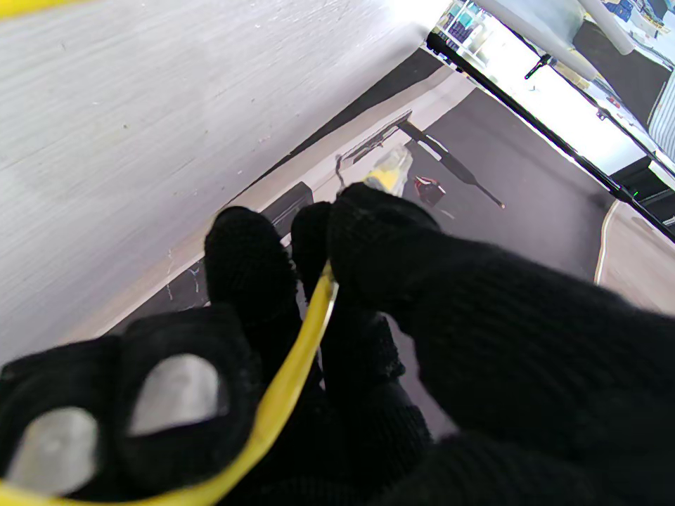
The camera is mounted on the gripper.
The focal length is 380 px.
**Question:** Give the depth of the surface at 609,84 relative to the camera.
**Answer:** 1441 millimetres from the camera.

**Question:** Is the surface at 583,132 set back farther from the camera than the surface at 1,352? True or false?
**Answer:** True

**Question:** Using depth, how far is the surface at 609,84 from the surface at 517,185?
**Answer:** It comes to 985 millimetres.

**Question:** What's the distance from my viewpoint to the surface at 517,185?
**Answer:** 818 millimetres.

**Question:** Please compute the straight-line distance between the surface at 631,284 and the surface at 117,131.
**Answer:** I'd say 949 millimetres.

